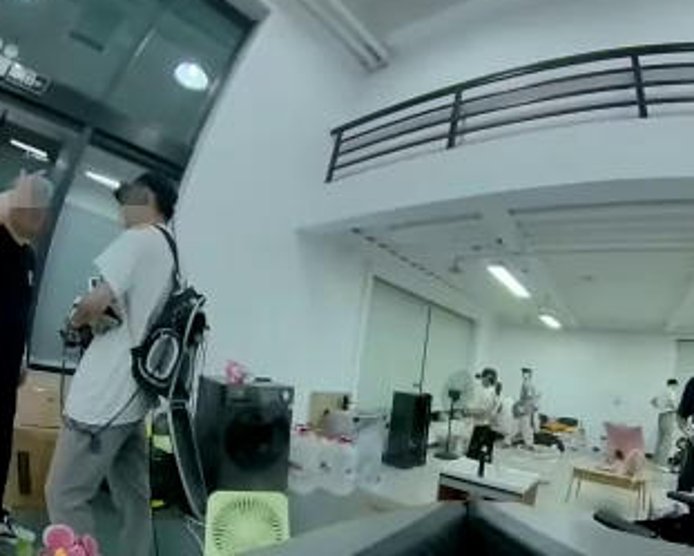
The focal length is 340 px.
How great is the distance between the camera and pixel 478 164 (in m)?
2.522

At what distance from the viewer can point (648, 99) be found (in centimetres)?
182.2

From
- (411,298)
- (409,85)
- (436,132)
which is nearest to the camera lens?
(436,132)

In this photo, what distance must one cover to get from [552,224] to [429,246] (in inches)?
69.10

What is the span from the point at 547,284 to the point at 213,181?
457.0 cm

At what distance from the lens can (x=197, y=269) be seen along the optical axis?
328.6cm

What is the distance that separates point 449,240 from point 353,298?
1492 millimetres

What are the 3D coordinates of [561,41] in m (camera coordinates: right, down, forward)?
(1.863, -2.454, 2.618)

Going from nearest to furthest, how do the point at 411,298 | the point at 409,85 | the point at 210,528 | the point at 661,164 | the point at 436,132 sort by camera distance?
the point at 210,528, the point at 661,164, the point at 436,132, the point at 409,85, the point at 411,298

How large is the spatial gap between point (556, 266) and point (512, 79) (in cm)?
245.8

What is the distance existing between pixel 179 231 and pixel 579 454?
6.892m

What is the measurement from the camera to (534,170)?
7.078 ft

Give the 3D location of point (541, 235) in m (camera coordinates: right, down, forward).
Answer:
(2.099, -0.541, 3.360)

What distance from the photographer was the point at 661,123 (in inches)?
61.55

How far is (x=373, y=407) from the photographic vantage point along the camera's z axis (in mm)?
4853

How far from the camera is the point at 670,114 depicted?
169.9 centimetres

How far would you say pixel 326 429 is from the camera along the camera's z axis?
12.859 ft

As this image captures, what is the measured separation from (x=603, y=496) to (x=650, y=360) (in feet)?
10.708

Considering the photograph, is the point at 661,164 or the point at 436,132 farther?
the point at 436,132

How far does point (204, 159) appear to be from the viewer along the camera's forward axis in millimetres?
3366

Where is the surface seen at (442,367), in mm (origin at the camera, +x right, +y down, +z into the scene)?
(1794, 1718, 6207)

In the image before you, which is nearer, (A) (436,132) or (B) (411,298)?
(A) (436,132)

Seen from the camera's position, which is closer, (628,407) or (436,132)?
(436,132)
